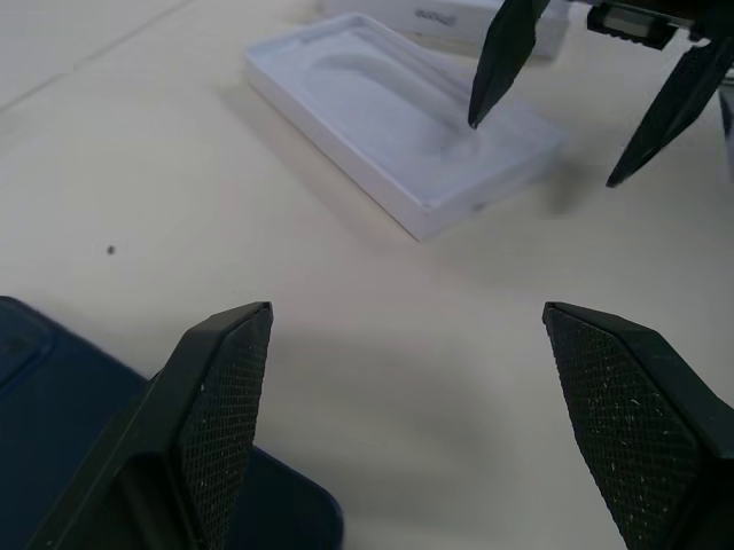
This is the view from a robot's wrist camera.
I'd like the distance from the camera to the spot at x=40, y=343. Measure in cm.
The depth is 15.7 centimeters.
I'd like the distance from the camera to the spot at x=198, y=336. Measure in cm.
The depth is 7.7 centimeters.
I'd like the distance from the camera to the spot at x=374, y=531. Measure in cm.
The depth is 12.1 centimeters.
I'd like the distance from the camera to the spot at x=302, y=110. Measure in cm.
The depth is 23.6 centimeters.
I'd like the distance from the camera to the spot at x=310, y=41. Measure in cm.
The depth is 28.5 centimeters.
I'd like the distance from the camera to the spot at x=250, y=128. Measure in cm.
The depth is 24.8 centimeters.
